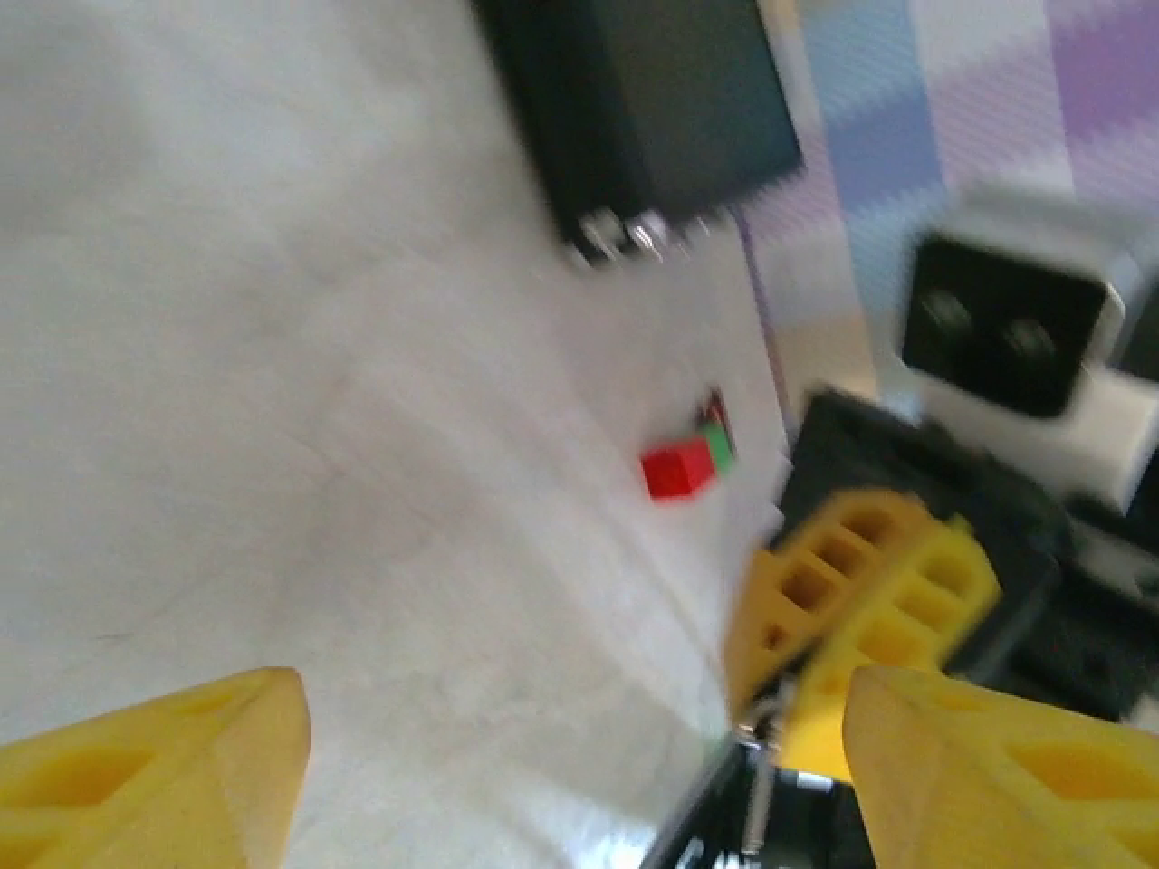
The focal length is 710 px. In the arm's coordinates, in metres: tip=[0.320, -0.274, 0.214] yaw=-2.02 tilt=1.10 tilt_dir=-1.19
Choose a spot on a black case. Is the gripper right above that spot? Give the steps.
Black case: at (649, 107)
Spot straight below the gripper: (50, 665)
Error right in the image ≈ 0.213 m
Error up in the image ≈ 0.287 m
Image right, in the arm's axes = (cos(yaw), sin(yaw)) = (cos(-2.02), sin(-2.02)) = (-0.434, -0.901)
Image up, in the arm's axes = (-sin(yaw), cos(yaw)) = (0.901, -0.434)
Move = error right × image right + error up × image up = 0.213 × (-0.434, -0.901) + 0.287 × (0.901, -0.434) = (0.166, -0.316) m
New position = tip + move = (0.320, -0.274) + (0.166, -0.316) = (0.486, -0.590) m
Distance to move = √(0.166² + (-0.316)²) = 0.357 m
Lined up (within 0.02 m)? 0.357 ≥ 0.02, so no
